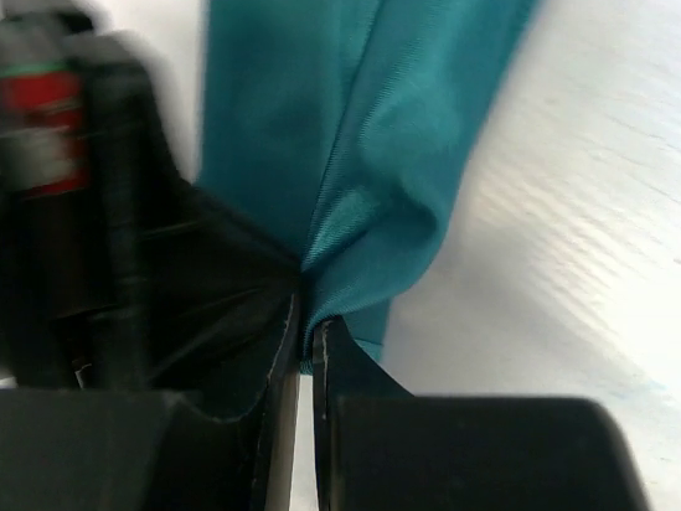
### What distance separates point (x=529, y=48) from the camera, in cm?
17.0 cm

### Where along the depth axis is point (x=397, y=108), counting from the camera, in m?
0.149 m

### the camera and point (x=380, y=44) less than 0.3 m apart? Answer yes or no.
yes

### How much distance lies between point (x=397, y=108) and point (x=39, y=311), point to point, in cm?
11.1 cm

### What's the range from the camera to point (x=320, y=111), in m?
0.186 m

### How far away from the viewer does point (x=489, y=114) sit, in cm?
17.4 cm

